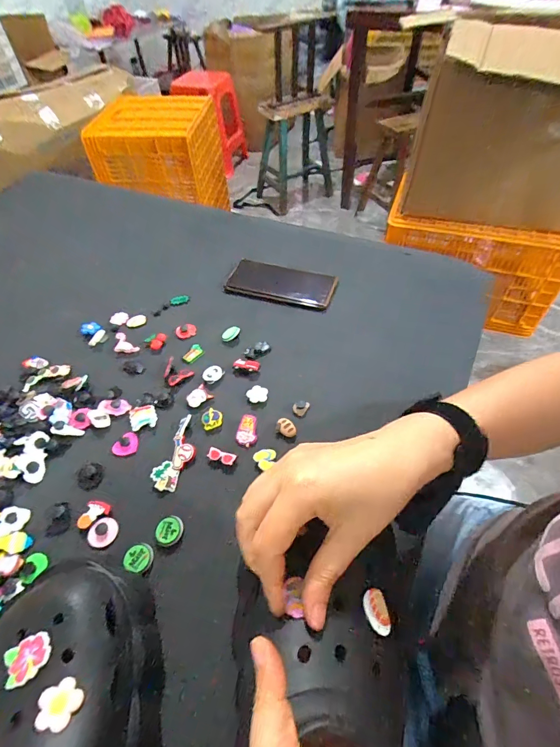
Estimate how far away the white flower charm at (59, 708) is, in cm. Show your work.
Edges: (75, 679), (37, 731)
Actual size across the view ≈ 3.8 cm
Size in pixels = √((75 - 37)² + (731 - 679)²) = 64 px
Focal length ≈ 370 px
Depth = focal length · actual size / size in pixels = 370 · 3.8 / 64 = 22.0 cm
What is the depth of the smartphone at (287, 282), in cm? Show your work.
Edges: (229, 274), (333, 295)
Actual size across the view ≈ 15.9 cm
Size in pixels = √((333 - 229)² + (295 - 274)²) = 106 px
Depth = focal length · actual size / size in pixels = 370 · 15.9 / 106 = 55.5 cm
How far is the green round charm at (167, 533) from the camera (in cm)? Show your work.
Edges: (169, 516), (169, 547)
Actual size across the view ≈ 3.0 cm
Size in pixels = 547 - 516 = 31 px
Depth = focal length · actual size / size in pixels = 370 · 3.0 / 31 = 35.8 cm
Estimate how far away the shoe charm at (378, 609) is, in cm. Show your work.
Edges: (369, 588), (384, 637)
Actual size across the view ≈ 3.3 cm
Size in pixels = √((384 - 369)² + (637 - 588)²) = 51 px
Depth = focal length · actual size / size in pixels = 370 · 3.3 / 51 = 23.9 cm
